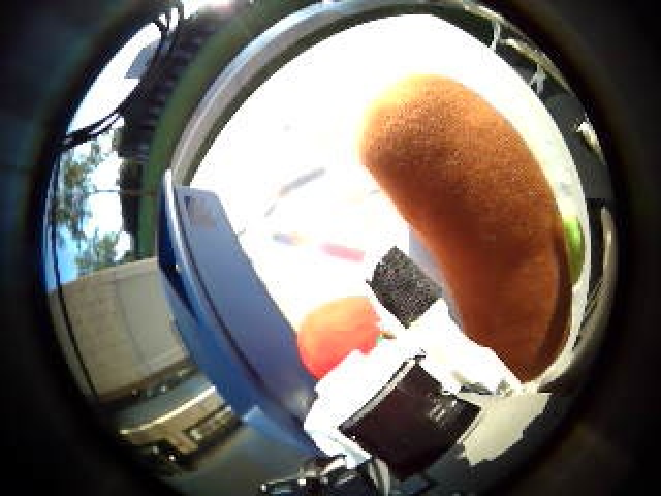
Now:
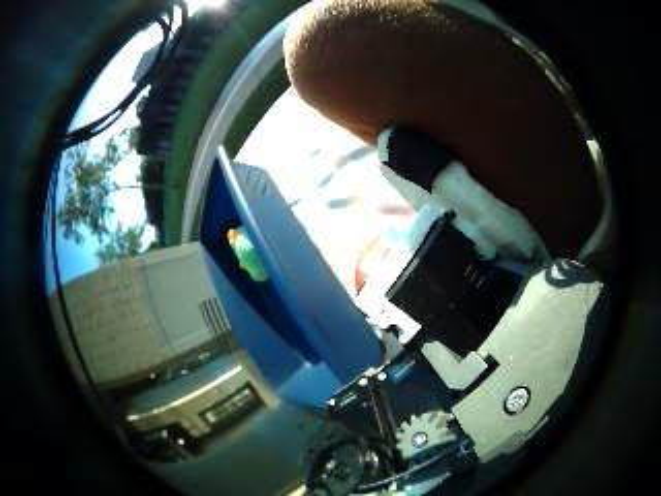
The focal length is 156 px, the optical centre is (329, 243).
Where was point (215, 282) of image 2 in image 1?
[174, 309]
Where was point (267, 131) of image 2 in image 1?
[222, 150]
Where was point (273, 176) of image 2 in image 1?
[224, 202]
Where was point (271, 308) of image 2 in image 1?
hidden
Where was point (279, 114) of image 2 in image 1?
[234, 133]
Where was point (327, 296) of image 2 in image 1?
[270, 342]
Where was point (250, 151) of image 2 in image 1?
[208, 171]
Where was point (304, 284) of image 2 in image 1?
[242, 331]
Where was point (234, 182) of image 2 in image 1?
[174, 217]
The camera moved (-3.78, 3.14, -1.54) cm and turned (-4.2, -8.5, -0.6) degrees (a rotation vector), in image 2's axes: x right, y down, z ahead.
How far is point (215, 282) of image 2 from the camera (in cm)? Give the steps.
In image 1: (174, 309)
Lens distortion: too large to triangulate
Depth ≈ 28.1 cm
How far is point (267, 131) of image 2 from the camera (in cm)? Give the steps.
In image 1: (222, 150)
Lens distortion: too large to triangulate
Depth ≈ 25.0 cm
